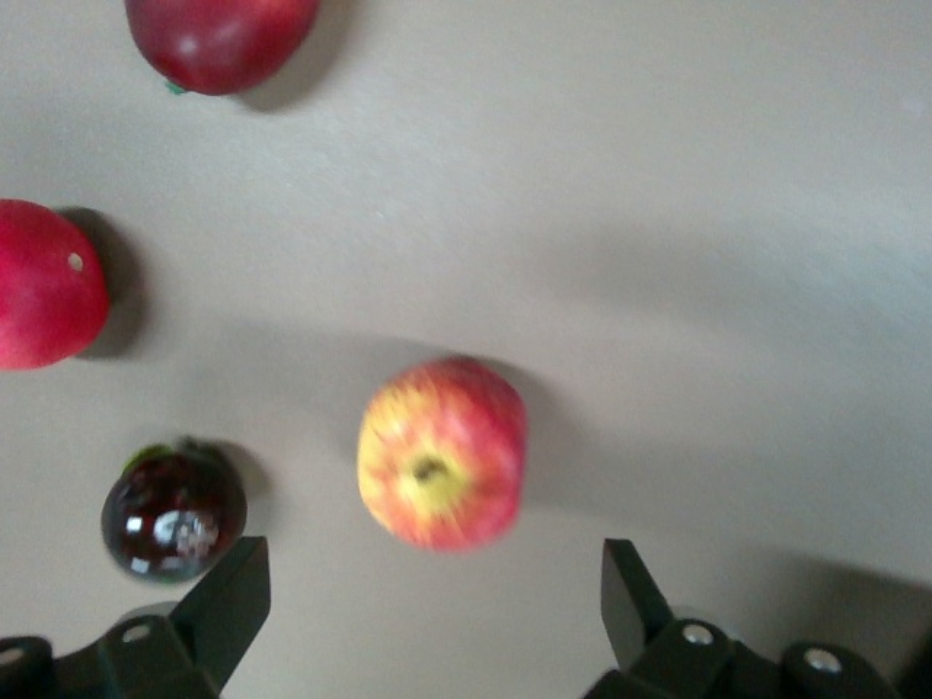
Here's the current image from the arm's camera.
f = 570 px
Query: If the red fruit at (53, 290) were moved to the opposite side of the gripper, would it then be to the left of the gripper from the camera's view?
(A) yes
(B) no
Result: B
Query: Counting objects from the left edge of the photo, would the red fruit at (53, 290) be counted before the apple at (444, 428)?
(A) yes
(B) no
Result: A
